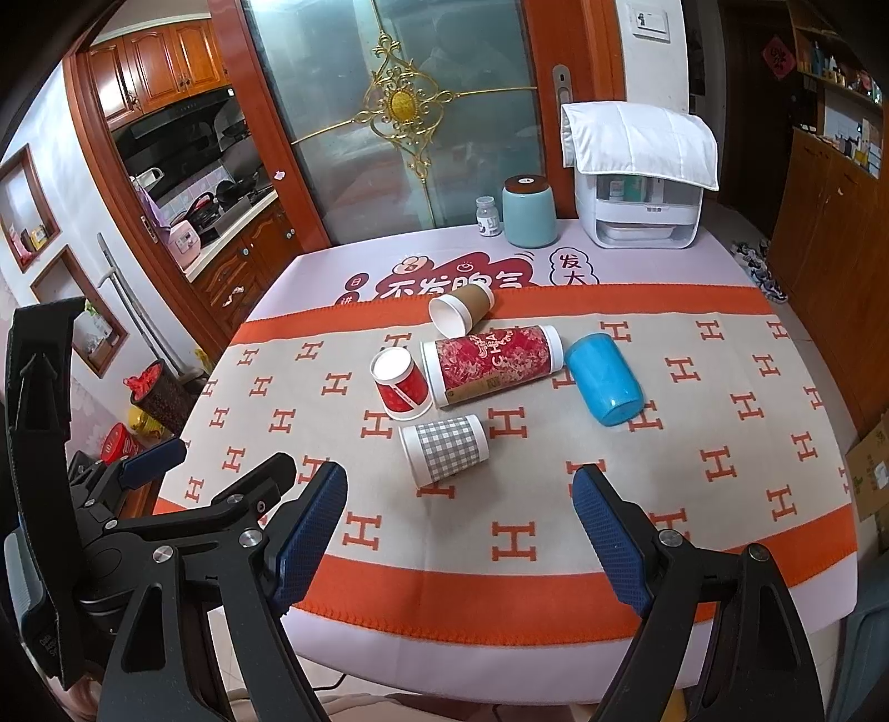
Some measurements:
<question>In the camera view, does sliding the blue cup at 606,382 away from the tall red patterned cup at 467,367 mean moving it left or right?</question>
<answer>Right</answer>
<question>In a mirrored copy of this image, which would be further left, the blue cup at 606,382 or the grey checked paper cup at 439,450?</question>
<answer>The blue cup</answer>
